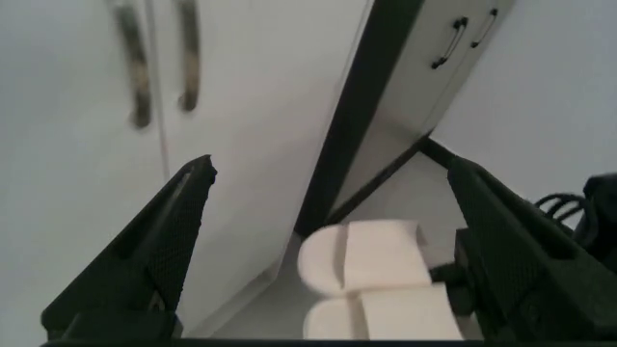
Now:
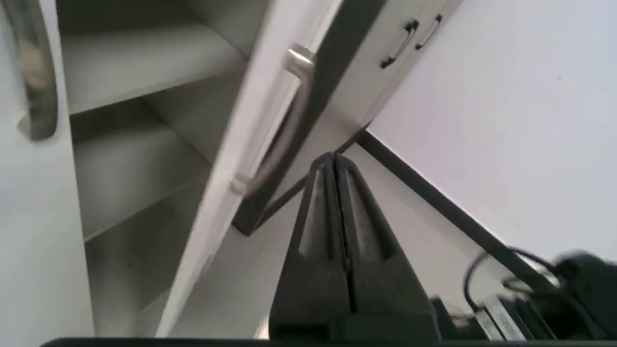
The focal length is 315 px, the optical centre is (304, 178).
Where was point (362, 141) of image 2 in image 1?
[426, 149]
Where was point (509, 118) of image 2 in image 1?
[597, 105]
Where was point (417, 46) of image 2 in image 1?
[473, 44]
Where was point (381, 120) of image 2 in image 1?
[445, 126]
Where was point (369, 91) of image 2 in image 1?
[424, 94]
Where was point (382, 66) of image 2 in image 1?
[433, 66]
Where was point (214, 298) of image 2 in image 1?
[286, 303]
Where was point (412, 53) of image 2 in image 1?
[468, 51]
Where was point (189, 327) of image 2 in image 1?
[264, 329]
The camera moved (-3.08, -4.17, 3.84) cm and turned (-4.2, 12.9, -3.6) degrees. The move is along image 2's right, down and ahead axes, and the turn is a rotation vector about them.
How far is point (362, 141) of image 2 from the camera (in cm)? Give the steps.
Same point in image 1: (426, 149)
Lens distortion: small
Without the rotation = (426, 149) rotated by (4.2, -12.9, 3.6) degrees = (353, 133)
Parallax in x = 353 − 362 = -9 px, too small to triangulate
Depth ≈ 146.8 cm
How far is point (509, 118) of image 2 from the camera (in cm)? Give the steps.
Same point in image 1: (597, 105)
Lens distortion: too large to triangulate
Depth ≈ 114.1 cm
